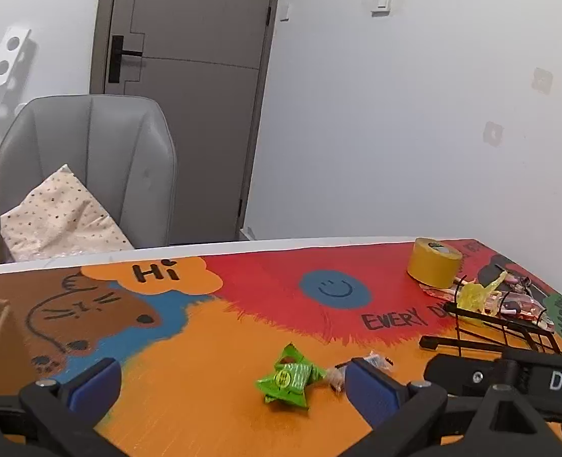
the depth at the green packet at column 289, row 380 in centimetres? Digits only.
26.9
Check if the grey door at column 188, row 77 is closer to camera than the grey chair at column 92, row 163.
No
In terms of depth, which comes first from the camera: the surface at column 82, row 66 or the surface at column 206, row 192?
surface at column 82, row 66
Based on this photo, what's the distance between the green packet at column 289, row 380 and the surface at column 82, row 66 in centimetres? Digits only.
172.4
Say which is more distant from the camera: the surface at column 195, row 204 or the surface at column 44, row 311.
surface at column 195, row 204
